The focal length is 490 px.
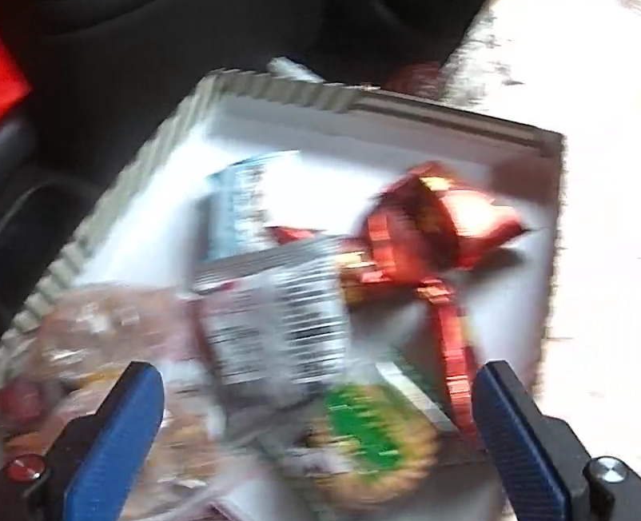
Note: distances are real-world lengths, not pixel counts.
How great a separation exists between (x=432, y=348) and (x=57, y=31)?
26.0 cm

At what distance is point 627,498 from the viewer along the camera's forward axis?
0.06 meters

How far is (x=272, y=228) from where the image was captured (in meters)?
0.23

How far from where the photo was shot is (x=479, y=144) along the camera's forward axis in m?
0.27

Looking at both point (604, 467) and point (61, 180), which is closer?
point (604, 467)

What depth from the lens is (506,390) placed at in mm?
100

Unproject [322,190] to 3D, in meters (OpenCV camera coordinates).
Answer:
(0.001, -0.039, 0.274)

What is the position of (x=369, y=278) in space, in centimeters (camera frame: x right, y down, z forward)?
(2.1, 0.8, 20.7)

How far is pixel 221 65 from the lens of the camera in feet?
1.23

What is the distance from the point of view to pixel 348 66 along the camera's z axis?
2.406 ft

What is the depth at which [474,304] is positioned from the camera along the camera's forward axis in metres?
0.23

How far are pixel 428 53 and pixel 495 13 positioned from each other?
0.35 m

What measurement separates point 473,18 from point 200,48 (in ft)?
1.67

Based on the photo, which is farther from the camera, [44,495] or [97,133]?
[97,133]

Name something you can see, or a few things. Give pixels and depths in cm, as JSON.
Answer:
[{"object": "snack tray", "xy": [532, 141], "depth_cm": 24.9}]

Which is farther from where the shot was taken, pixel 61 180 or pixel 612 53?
pixel 612 53

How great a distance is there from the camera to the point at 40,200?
0.877 feet

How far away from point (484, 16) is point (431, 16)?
1.036 feet
